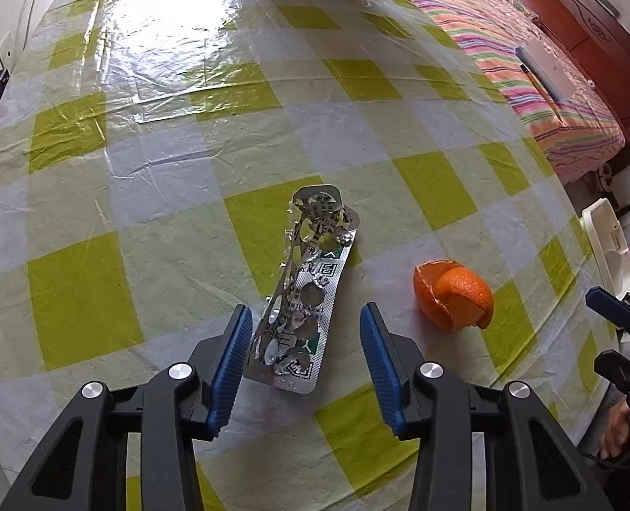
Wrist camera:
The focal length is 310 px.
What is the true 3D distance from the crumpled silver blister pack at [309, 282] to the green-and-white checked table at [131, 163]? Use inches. 4.5 inches
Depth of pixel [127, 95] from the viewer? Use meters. 0.152 meters
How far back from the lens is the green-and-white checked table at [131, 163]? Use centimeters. 13.9 centimeters
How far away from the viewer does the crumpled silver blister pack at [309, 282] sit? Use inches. 5.3 inches
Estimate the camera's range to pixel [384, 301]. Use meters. 0.156 meters
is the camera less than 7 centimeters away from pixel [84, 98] no
